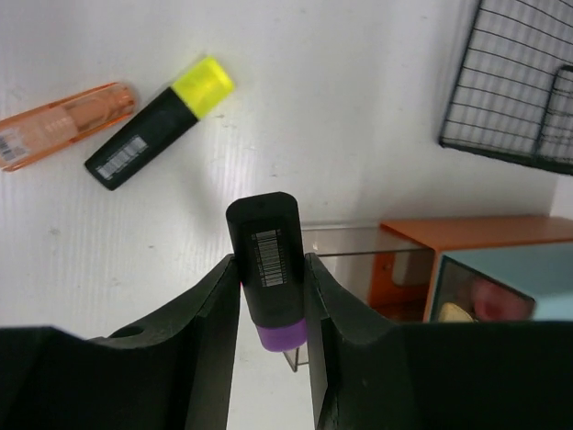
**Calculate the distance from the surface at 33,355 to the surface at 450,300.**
~248mm.

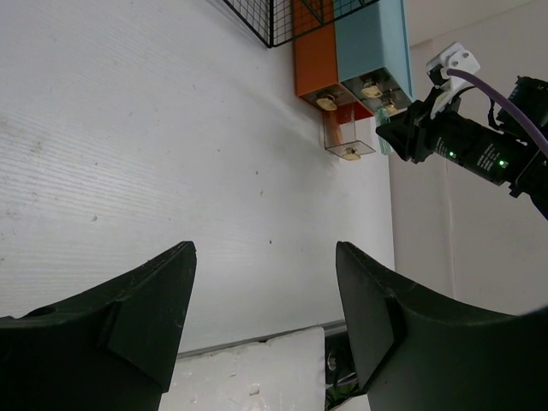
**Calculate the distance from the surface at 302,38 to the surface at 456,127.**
~279mm.

